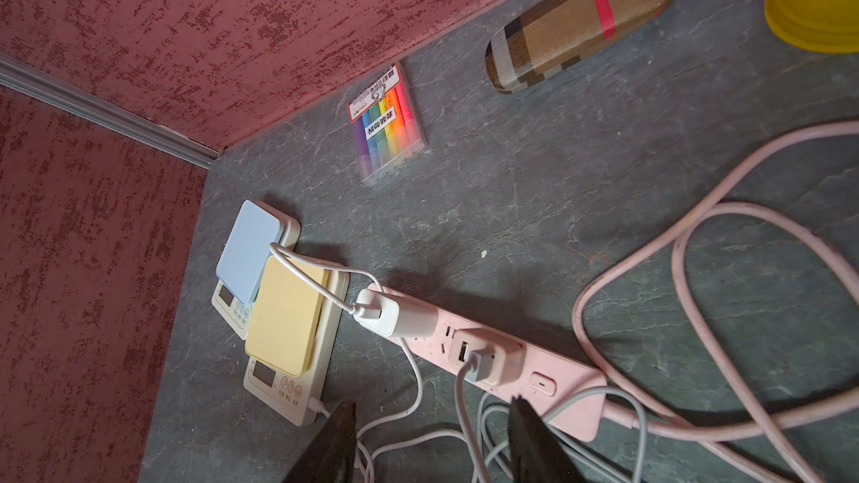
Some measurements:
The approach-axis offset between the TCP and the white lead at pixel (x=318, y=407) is 17.6 cm.
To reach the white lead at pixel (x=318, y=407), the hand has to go left.
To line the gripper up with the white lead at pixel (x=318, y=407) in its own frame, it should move 12.2 cm to the left and 22.6 cm down.
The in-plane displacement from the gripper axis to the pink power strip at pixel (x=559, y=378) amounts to 9.2 cm to the right and 9.5 cm down.
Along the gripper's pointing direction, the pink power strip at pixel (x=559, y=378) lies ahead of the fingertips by 9.9 cm.
